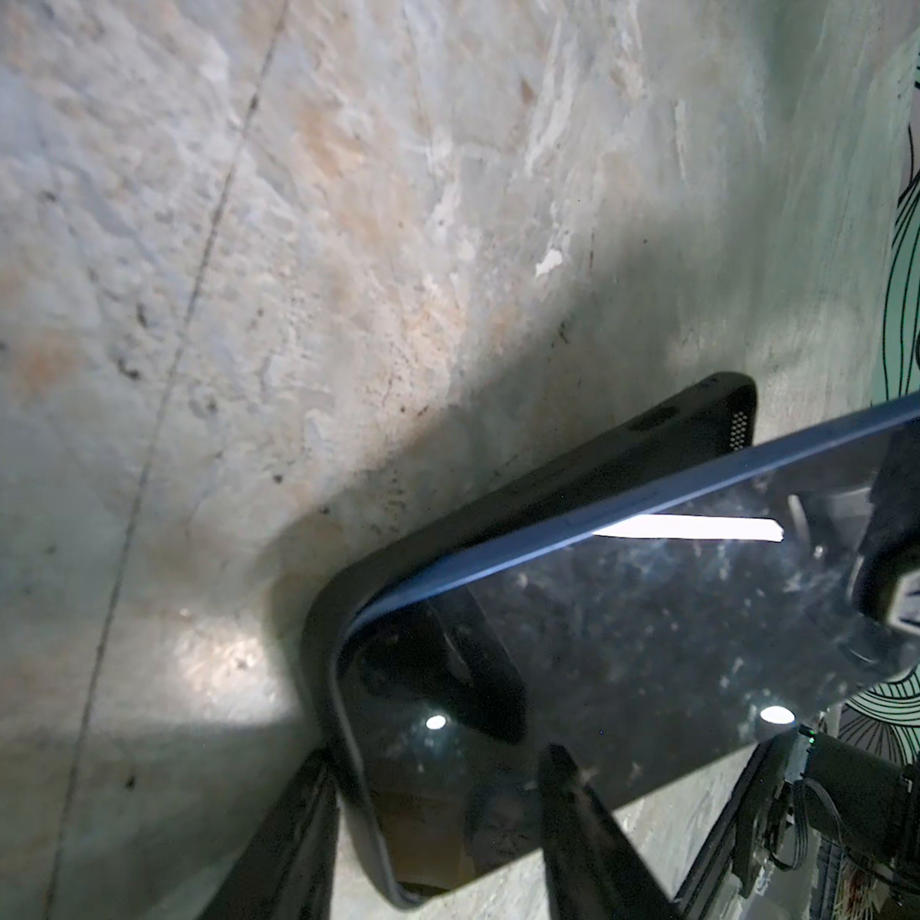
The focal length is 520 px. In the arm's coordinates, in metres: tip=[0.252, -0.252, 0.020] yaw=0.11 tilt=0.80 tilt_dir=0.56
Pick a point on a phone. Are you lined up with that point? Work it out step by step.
Phone: at (623, 615)
Where the gripper would land if lowered vertically: (428, 770)
Offset right in the image ≈ 0.034 m
Offset up in the image ≈ 0.023 m
Image right, in the arm's axes = (cos(yaw), sin(yaw)) = (cos(0.11), sin(0.11)) = (0.994, 0.110)
Image up, in the arm's axes = (-sin(yaw), cos(yaw)) = (-0.110, 0.994)
Move = offset right × image right + offset up × image up = 0.034 × (0.994, 0.110) + 0.023 × (-0.110, 0.994) = (0.031, 0.027) m
Goal = tip + move = (0.252, -0.252) + (0.031, 0.027) = (0.283, -0.225) m
Length of the move = √(0.031² + 0.027²) = 0.041 m
Lined up (within 0.02 m)? 0.041 ≥ 0.02, so no
